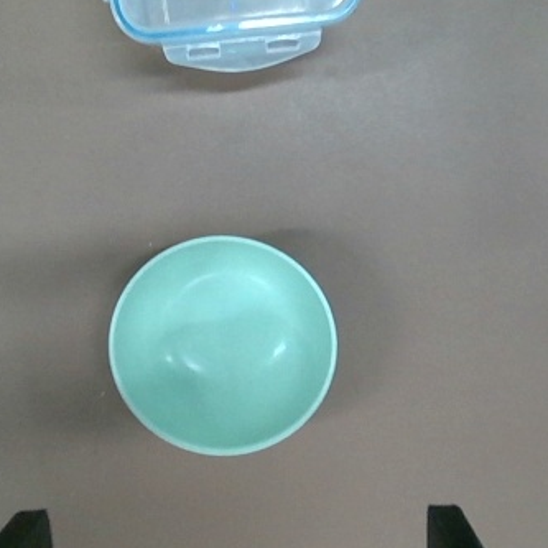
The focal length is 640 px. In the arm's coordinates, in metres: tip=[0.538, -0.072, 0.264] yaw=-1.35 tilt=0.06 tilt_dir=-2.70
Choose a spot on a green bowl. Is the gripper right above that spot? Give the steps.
Green bowl: pixel (221, 326)
Going straight down, the gripper lands at: (256, 311)
Offset right in the image ≈ -0.023 m
Offset up in the image ≈ -0.009 m
Image right, in the arm's axes = (cos(yaw), sin(yaw)) = (cos(-1.35), sin(-1.35)) = (0.219, -0.976)
Image up, in the arm's axes = (-sin(yaw), cos(yaw)) = (0.976, 0.219)
Move = offset right × image right + offset up × image up = -0.023 × (0.219, -0.976) + (-0.009) × (0.976, 0.219) = (-0.014, 0.020) m
Goal = tip + move = (0.538, -0.072) + (-0.014, 0.020) = (0.524, -0.052) m
Length of the move = √((-0.014)² + 0.020²) = 0.024 m
Lined up (within 0.02 m)? 0.024 ≥ 0.02, so no
